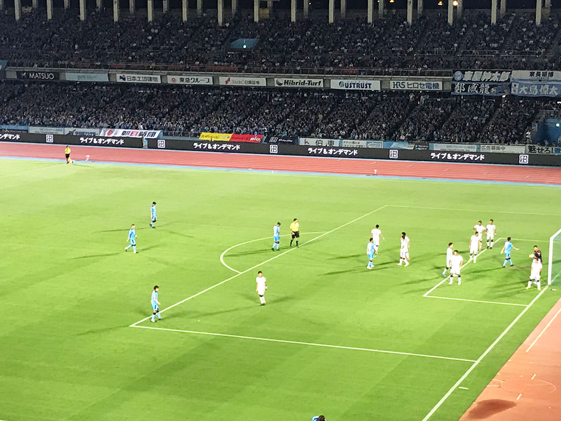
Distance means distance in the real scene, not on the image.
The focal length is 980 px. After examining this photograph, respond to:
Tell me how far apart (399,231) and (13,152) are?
42.1 meters

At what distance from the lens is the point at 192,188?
60.0 metres

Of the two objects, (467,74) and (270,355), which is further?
(467,74)

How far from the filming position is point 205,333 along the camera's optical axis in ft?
99.7

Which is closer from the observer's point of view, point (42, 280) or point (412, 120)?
point (42, 280)

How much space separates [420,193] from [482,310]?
82.3 feet

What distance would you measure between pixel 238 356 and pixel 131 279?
10.1m

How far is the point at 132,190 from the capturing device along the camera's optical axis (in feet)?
192

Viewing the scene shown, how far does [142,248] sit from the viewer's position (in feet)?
139

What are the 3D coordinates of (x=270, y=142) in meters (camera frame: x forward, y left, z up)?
(77.79, 0.77, 5.37)

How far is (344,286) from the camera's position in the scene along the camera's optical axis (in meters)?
35.9

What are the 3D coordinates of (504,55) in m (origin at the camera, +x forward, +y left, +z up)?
(79.77, -18.13, 12.54)

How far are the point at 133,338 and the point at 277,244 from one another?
1299cm

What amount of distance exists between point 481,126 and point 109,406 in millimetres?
55603

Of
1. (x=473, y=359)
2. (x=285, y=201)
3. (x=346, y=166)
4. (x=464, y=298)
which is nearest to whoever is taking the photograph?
(x=473, y=359)

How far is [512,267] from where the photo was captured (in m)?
39.4

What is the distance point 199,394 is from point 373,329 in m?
7.40

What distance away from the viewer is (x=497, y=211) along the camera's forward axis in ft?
170

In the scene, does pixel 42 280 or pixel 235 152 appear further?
pixel 235 152

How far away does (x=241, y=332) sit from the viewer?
30.4 metres

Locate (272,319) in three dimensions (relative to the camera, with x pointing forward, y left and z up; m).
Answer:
(31.88, 0.25, -3.57)

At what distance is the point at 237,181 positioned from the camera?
206ft

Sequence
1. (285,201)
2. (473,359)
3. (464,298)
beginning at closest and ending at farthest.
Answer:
(473,359)
(464,298)
(285,201)
